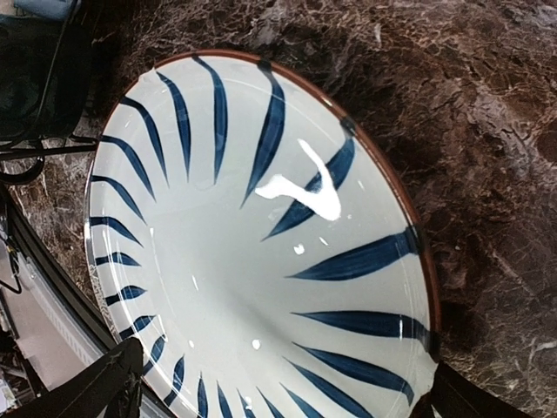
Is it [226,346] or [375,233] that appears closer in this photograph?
[375,233]

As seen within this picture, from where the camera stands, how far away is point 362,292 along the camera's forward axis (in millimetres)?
105

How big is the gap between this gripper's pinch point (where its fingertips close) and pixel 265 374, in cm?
5.3

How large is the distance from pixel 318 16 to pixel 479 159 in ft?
0.296

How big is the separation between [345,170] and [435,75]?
5.6 cm

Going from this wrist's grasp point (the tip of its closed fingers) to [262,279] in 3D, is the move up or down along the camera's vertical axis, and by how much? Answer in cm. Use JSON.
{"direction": "up", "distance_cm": 2.1}

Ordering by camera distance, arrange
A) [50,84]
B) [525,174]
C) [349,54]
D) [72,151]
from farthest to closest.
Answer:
[72,151]
[50,84]
[349,54]
[525,174]

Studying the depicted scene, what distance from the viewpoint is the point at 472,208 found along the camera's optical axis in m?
0.097

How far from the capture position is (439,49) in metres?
0.093

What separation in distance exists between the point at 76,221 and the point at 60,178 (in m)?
0.050

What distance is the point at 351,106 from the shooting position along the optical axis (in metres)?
0.114

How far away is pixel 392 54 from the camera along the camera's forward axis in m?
0.102

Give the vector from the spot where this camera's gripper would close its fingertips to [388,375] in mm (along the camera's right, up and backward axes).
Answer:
(48, -16, -9)

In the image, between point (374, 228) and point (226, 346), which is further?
point (226, 346)

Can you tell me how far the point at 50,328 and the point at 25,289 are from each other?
0.103 m

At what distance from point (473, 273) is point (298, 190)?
0.261ft

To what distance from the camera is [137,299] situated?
17.3cm

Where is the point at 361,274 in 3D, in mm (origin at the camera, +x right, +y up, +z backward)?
(33, -24, -103)

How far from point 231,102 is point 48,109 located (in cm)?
12.2

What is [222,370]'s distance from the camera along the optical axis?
15.0cm

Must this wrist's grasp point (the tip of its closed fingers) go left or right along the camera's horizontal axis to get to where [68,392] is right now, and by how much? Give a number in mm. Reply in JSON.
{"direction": "left", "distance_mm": 53}

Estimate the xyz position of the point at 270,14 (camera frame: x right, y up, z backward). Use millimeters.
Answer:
(0, 94, -123)

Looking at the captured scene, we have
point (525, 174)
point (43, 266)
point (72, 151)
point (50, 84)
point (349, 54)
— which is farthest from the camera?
point (43, 266)

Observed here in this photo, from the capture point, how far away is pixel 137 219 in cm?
16.0

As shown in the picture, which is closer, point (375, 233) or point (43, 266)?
point (375, 233)

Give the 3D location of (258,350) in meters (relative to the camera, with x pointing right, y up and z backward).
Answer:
(-0.006, -0.070, -0.138)

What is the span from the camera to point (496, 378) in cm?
9.6
